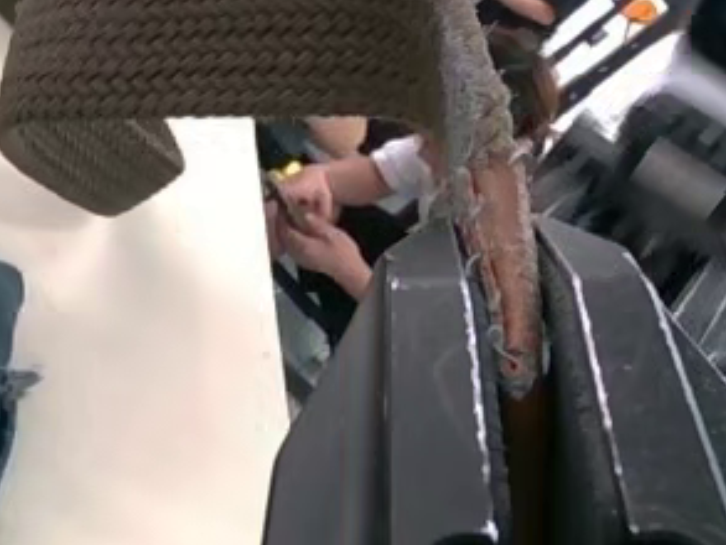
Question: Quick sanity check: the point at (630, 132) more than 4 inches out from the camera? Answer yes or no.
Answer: yes

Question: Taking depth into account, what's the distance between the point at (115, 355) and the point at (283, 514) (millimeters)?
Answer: 261 millimeters

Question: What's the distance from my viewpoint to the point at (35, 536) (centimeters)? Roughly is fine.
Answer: 24 centimeters

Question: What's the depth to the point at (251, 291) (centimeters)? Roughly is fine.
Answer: 43 centimeters

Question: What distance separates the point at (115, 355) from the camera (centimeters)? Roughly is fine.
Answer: 31 centimeters

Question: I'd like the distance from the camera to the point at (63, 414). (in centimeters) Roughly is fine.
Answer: 28 centimeters

